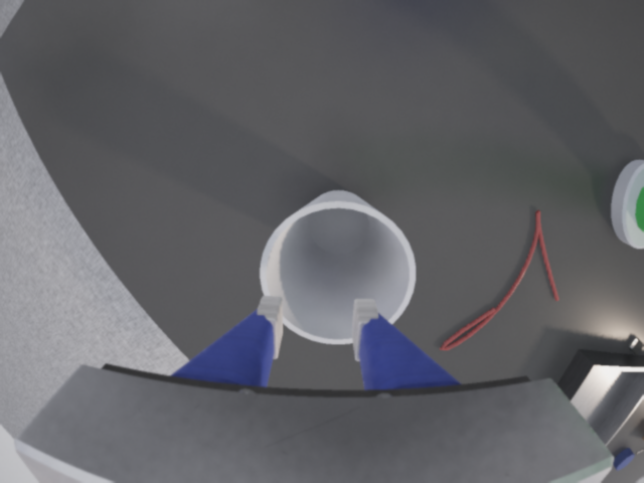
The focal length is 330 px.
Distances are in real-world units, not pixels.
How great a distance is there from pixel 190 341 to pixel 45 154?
0.819 feet

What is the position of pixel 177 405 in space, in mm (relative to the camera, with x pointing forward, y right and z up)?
(64, -33, -37)

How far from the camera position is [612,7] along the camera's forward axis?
0.172m

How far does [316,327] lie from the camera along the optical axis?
0.172m

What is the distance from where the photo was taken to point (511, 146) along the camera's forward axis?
0.228 metres

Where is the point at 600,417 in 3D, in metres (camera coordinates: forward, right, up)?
(0.318, 0.418, -0.264)

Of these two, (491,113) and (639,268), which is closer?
(491,113)

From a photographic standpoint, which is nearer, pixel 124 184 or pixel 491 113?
pixel 491 113

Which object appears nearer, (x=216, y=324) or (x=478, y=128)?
(x=478, y=128)

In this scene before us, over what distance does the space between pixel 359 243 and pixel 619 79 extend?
0.305 m

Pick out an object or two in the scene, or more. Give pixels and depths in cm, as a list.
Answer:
- cylinder (622,458): 34.8 cm
- plug (636,345): 27.4 cm
- tray (604,388): 30.0 cm
- cup (336,266): 24.0 cm

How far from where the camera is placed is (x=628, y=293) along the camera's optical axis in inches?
10.26

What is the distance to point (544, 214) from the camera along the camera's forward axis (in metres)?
0.243

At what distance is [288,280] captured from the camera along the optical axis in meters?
0.187

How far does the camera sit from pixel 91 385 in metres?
0.064

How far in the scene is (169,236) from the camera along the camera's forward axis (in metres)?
0.266

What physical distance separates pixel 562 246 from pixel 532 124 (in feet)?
0.382

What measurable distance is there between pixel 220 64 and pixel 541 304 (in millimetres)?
357
